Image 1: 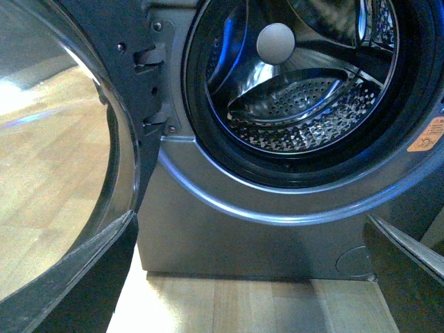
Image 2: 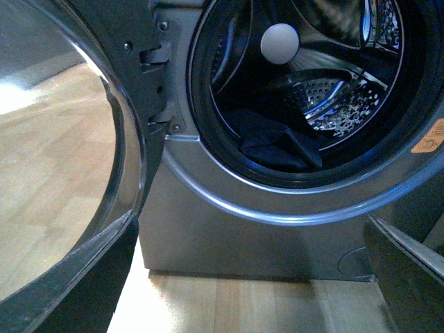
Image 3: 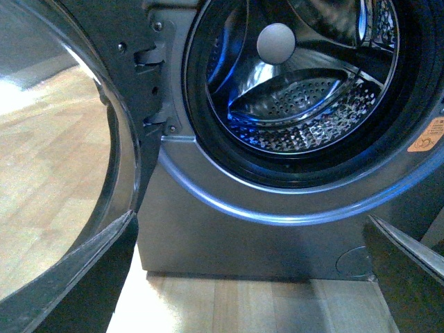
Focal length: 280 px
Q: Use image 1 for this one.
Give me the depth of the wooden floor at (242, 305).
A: 61.7 centimeters
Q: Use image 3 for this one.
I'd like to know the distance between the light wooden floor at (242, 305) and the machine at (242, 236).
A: 17.0 centimeters
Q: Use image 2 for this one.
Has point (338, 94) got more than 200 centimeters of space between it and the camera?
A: No
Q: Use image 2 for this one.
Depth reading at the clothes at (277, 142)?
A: 49.8 centimeters
